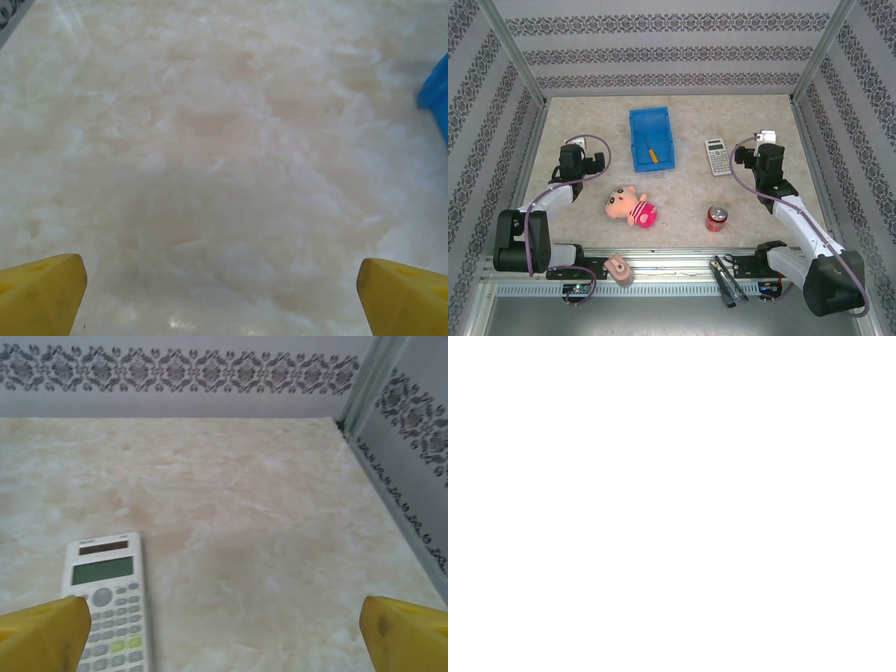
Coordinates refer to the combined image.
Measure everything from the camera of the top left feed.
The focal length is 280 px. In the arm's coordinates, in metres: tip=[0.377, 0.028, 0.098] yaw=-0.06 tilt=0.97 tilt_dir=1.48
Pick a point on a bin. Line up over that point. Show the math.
Bin: at (437, 91)
Where the gripper would land: (215, 295)
Offset right in the image ≈ 0.174 m
Offset up in the image ≈ 0.146 m
Image right, in the arm's axes = (cos(yaw), sin(yaw)) = (cos(-0.06), sin(-0.06)) = (0.998, -0.060)
Image up, in the arm's axes = (-sin(yaw), cos(yaw)) = (0.060, 0.998)
Move = offset right × image right + offset up × image up = 0.174 × (0.998, -0.060) + 0.146 × (0.060, 0.998) = (0.182, 0.135) m
Goal = tip + move = (0.377, 0.028) + (0.182, 0.135) = (0.559, 0.163) m
Distance to move = √(0.182² + 0.135²) = 0.227 m
Lined up already (within 0.02 m)? 0.227 ≥ 0.02, so no
